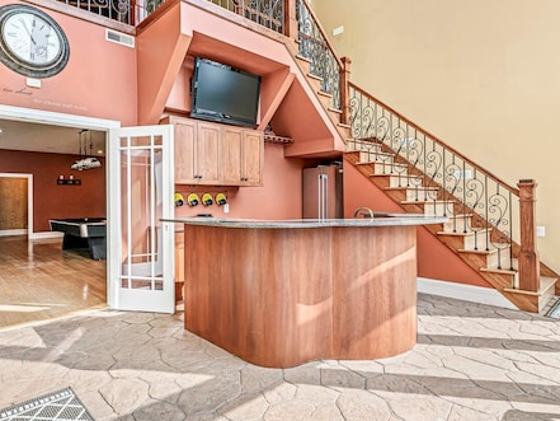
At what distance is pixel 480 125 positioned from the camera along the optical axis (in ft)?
18.2

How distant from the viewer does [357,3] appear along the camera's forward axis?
702 centimetres

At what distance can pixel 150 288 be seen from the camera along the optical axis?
422 cm

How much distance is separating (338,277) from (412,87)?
4.63 metres

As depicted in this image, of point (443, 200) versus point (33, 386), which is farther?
point (443, 200)

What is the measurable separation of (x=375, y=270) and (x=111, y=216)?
3.06 metres

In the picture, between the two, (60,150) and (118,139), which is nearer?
(118,139)

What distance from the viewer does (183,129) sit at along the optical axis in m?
4.57

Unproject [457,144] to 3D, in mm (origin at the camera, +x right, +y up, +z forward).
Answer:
(2705, 1021, 5762)

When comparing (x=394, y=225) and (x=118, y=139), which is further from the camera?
(x=118, y=139)

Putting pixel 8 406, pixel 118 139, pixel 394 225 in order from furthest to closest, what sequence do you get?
1. pixel 118 139
2. pixel 394 225
3. pixel 8 406

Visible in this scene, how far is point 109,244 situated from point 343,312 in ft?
9.48

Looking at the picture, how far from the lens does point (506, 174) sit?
5.34 meters

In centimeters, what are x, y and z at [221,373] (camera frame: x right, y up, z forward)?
(-43, -117, 262)

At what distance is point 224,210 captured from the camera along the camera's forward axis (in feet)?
18.5

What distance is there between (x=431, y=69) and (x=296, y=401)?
5.60 m

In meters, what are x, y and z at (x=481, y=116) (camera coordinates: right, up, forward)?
(2.93, 1.38, 5.52)

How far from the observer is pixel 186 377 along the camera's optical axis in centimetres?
255

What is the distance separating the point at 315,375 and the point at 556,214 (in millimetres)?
4242

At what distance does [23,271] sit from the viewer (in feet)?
20.1

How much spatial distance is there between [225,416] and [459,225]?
4.28 m

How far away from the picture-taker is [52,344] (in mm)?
3092

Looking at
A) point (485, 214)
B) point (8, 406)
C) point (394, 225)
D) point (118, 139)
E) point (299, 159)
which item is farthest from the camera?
point (299, 159)
